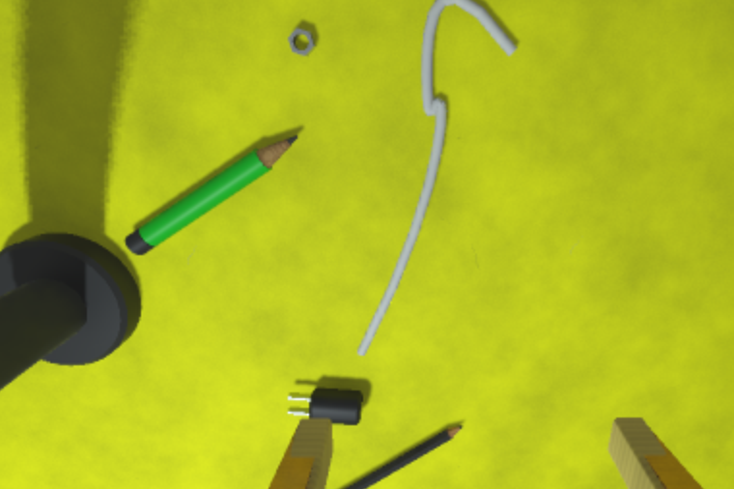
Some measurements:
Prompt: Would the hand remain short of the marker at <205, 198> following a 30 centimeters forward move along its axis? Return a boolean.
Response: False

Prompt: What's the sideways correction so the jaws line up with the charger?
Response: Best guess: 7.6 centimeters to the left.

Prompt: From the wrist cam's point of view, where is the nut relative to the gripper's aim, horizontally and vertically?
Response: Slide 8.3 centimeters to the left and 11.1 centimeters up.

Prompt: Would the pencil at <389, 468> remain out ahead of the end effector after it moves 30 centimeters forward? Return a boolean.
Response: False

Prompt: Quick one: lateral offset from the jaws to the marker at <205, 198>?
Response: 14.2 centimeters to the left, more or less.

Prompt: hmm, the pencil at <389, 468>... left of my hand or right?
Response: For the pencil at <389, 468>, it's left.

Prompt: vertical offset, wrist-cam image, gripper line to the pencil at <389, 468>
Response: Estimate: 19.5 centimeters down.

